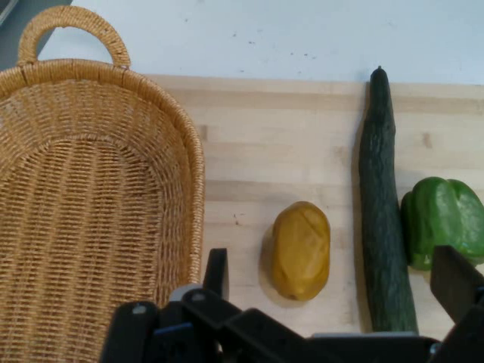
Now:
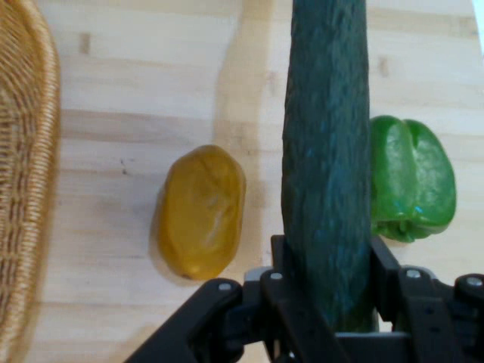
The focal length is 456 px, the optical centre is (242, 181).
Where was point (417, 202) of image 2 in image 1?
[463, 239]
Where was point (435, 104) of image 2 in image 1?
[470, 168]
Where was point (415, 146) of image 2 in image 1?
[458, 198]
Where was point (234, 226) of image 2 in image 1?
[326, 258]
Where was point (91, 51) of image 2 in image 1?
[208, 137]
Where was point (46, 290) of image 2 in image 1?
hidden
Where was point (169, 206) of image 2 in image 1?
[280, 244]
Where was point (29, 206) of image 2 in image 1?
[193, 242]
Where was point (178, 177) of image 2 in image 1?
[284, 223]
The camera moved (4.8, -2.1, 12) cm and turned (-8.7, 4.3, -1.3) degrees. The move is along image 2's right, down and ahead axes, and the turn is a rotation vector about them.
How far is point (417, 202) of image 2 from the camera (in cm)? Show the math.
In image 1: (463, 239)
Lens distortion: small
With the camera's turn undone = (463, 239) rotated by (8.7, -4.3, 1.3) degrees = (420, 173)
Disparity in y = 173 - 202 = -29 px
Pixels from centre = 173 - 181 = -8 px
Depth = (focal length * move down - pixels from centre * move ahead) / disparity = (456 * (-2.1) - (-8) * 12) / (-29) = (-957.6 - (-96)) / (-29) = -861.6 / (-29) = 29.7 cm
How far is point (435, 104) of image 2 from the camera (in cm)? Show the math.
In image 1: (470, 168)
Lens distortion: small
With the camera's turn undone = (470, 168) rotated by (8.7, -4.3, 1.3) degrees = (433, 104)
Disparity in x = 433 - 435 = -2 px, too small to triangulate
Estimated depth ~ 38.9 cm
